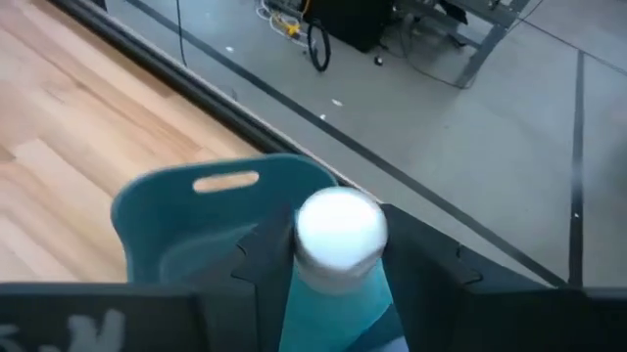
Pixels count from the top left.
Distance from the claw tips to the teal bottle at column 337, row 235 is estimated at 1.9 centimeters.
Taken left-right from the claw, the blue bin at column 168, row 211 is located 11.2 centimeters to the left.
In the pointing direction, the distance still to close between the jaws and the blue bin at column 168, row 211 is 10.6 centimeters.
